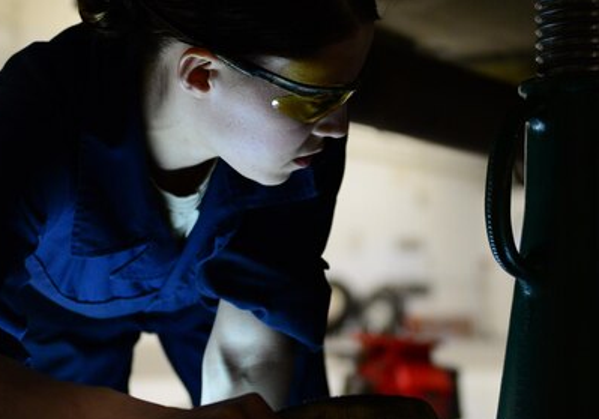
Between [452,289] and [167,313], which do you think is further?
[452,289]

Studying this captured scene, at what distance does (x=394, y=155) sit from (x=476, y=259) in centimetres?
178

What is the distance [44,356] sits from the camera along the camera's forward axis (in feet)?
4.87

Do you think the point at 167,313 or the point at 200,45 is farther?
the point at 167,313

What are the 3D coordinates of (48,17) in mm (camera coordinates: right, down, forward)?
(-1931, -1480, 8176)

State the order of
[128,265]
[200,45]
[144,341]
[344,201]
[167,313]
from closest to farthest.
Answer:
[200,45]
[128,265]
[167,313]
[144,341]
[344,201]

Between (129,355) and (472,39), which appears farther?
(472,39)

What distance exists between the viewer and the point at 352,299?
7.65 metres

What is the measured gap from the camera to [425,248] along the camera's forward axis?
11.8 meters

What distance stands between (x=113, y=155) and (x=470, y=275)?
1134 centimetres

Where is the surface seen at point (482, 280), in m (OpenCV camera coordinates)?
(2.14, 0.83, 12.27)

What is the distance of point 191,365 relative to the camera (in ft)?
5.10

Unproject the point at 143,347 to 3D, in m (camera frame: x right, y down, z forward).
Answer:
(-1.17, 1.04, 7.96)

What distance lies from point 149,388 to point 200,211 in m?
4.66

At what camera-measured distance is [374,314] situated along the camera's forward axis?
30.2 feet

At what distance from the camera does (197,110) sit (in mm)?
1125

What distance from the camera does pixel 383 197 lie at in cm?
1133

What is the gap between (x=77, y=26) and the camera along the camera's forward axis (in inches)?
46.7

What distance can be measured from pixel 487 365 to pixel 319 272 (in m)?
6.69

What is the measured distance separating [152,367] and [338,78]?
6.91 meters

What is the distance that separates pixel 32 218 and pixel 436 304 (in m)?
10.9

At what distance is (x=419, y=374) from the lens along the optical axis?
3.41 m

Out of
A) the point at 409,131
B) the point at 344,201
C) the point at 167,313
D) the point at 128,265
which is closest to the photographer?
the point at 128,265
